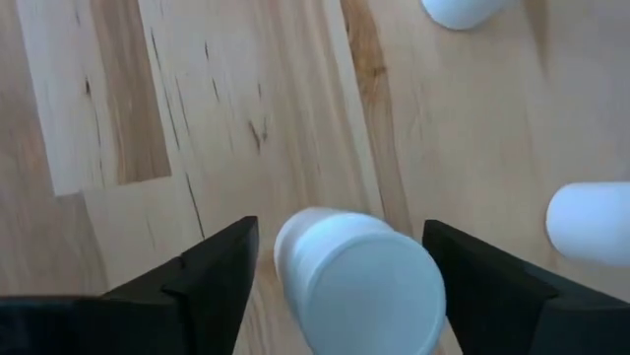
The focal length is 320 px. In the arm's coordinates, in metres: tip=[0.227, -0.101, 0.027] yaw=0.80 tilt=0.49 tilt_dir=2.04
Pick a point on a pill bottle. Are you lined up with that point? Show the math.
Pill bottle: at (359, 282)
Going straight down, the gripper lands at: (346, 235)
Gap right in the picture ≈ -0.009 m (as if seen from straight overhead; perspective puts the point's pixel right of the landing spot)
Gap up in the picture ≈ -0.007 m
Picture right, in the arm's axes = (cos(yaw), sin(yaw)) = (cos(0.80), sin(0.80)) = (0.697, 0.717)
Picture up, in the arm's axes = (-sin(yaw), cos(yaw)) = (-0.717, 0.697)
Move = gap right × picture right + gap up × picture up = -0.009 × (0.697, 0.717) + (-0.007) × (-0.717, 0.697) = (-0.001, -0.011) m
Goal = tip + move = (0.227, -0.101) + (-0.001, -0.011) = (0.226, -0.112) m
Distance to move = √((-0.001)² + (-0.011)²) = 0.011 m
Lined up (within 0.02 m)? 0.011 < 0.02, so yes
